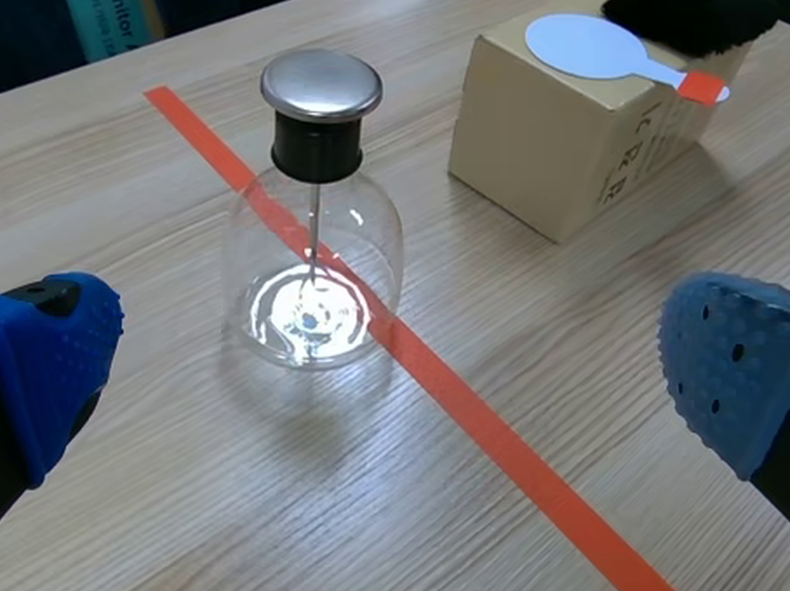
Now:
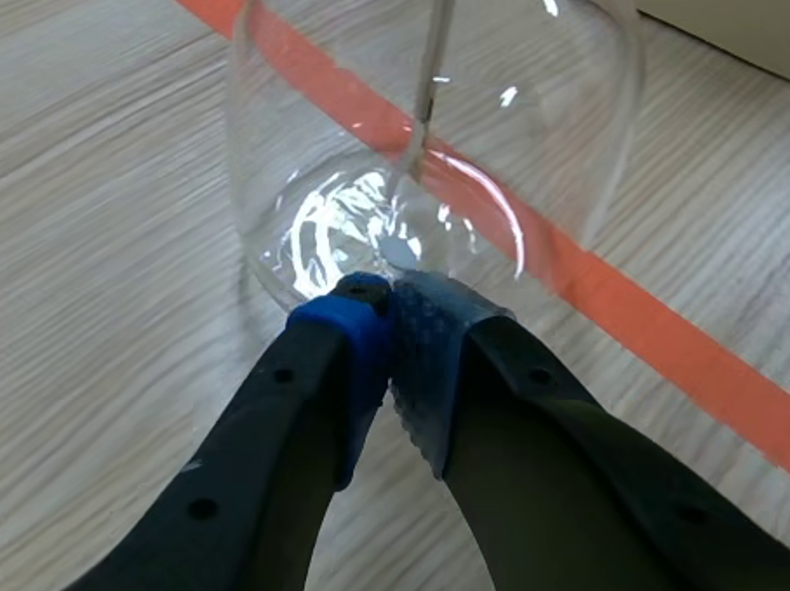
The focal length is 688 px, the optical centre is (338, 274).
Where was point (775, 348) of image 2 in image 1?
[491, 384]
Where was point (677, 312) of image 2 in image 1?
[445, 362]
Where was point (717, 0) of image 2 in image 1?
[518, 193]
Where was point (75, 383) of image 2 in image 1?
[138, 369]
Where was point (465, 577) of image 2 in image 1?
[306, 470]
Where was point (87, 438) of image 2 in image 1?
[142, 395]
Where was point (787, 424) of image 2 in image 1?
[483, 421]
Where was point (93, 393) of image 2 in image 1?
[146, 375]
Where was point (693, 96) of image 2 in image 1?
[495, 247]
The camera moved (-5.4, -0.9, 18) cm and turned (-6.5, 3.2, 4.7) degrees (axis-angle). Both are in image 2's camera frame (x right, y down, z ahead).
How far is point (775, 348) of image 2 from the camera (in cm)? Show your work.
In image 1: (491, 384)
Lens distortion: small
Without the rotation = (491, 384) rotated by (6.5, -3.2, -4.7) degrees = (455, 293)
Shift in x = 455 - 775 = -320 px
Pixels from centre = 455 - 338 = 117 px
Depth = (focal length · move right - pixels from centre · move ahead) / shift = (688 · (-5.4) - 117 · 18) / (-320) = (-3715.2 - 2106) / (-320) = -5821.2 / (-320) = 18.2 cm
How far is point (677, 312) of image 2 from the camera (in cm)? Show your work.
In image 1: (445, 362)
Lens distortion: small
Without the rotation = (445, 362) rotated by (6.5, -3.2, -4.7) degrees = (409, 276)
Shift in x = 409 - 677 = -268 px
Pixels from centre = 409 - 338 = 71 px
Depth = (focal length · move right - pixels from centre · move ahead) / shift = (688 · (-5.4) - 71 · 18) / (-268) = (-3715.2 - 1278) / (-268) = -4993.2 / (-268) = 18.6 cm
